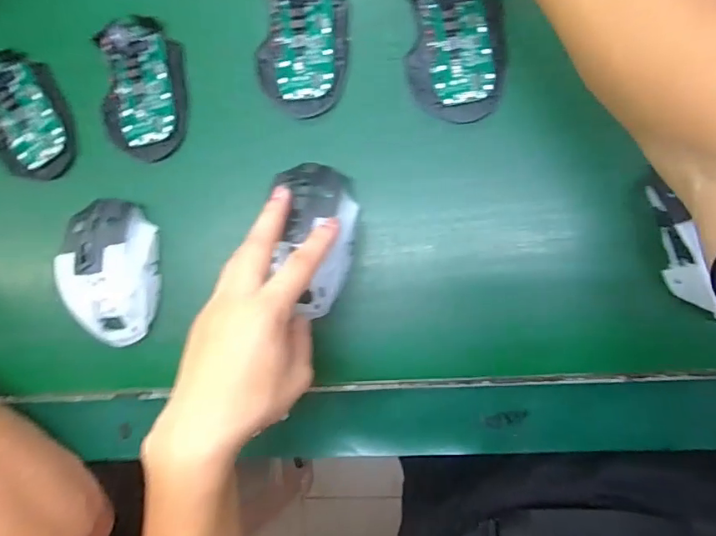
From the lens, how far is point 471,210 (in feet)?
1.21

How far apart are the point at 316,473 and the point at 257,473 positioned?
0.19 meters

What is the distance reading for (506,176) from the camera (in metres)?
0.36

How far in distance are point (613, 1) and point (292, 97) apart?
0.800ft

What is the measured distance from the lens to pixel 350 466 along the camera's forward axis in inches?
46.56

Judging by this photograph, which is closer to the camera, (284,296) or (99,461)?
(284,296)

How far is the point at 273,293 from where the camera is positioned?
0.31m

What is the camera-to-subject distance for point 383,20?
377 millimetres

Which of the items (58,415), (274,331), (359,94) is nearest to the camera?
(274,331)

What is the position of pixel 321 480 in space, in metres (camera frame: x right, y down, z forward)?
(-0.081, 0.501, 1.192)

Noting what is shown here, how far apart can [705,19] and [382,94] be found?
0.23 meters

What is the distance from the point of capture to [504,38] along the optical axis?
355 mm

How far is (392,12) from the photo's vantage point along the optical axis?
1.233 feet

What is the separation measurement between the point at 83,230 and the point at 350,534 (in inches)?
40.59

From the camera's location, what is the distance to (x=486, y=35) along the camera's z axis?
0.35m

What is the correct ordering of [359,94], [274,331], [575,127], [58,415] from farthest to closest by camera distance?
[58,415]
[359,94]
[575,127]
[274,331]

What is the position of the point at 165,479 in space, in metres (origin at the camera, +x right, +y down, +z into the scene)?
(-0.108, 0.120, 0.295)

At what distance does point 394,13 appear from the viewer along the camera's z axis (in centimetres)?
37.5

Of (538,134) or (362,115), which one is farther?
(362,115)

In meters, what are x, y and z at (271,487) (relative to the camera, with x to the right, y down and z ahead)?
(-0.177, 0.461, 1.075)

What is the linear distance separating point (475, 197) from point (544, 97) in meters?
0.09

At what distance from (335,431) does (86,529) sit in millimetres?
199
